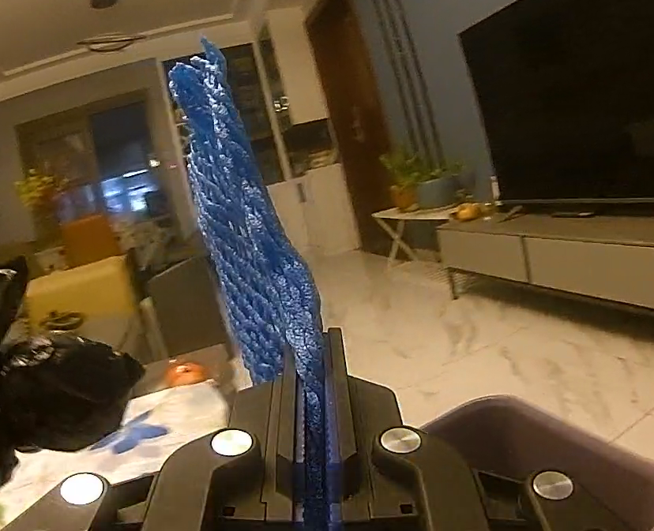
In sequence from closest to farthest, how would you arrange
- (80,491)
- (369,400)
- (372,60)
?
(80,491) < (369,400) < (372,60)

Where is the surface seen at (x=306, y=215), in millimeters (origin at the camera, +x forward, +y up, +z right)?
(4663, 483, -200)

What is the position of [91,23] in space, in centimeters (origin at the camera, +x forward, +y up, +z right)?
(346.3, 205.6, -202.4)

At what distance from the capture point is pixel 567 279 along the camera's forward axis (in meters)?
1.47

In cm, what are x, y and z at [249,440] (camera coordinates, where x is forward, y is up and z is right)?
(7.9, -3.0, -1.3)

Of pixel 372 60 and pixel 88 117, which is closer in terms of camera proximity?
pixel 372 60

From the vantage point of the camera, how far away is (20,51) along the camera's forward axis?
135.05 inches

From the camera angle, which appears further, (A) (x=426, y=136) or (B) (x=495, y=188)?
(A) (x=426, y=136)

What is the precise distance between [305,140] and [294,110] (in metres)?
0.35

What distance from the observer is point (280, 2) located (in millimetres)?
3886

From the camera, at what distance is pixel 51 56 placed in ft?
12.57

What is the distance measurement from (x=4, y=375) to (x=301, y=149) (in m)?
4.60

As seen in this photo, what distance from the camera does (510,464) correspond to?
325 millimetres

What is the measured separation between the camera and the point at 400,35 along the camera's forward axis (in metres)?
2.72

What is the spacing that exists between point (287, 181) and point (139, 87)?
5.996ft

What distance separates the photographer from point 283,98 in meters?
4.48

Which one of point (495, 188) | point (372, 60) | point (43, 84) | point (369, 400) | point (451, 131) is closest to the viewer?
point (369, 400)

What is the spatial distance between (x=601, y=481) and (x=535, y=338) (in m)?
1.50

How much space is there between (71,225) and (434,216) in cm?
220.5

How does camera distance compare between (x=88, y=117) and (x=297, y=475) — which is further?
(x=88, y=117)

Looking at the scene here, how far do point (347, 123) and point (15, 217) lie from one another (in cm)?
350.3

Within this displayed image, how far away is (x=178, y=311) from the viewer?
206.4 cm

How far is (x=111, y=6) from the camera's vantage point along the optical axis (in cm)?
330.3
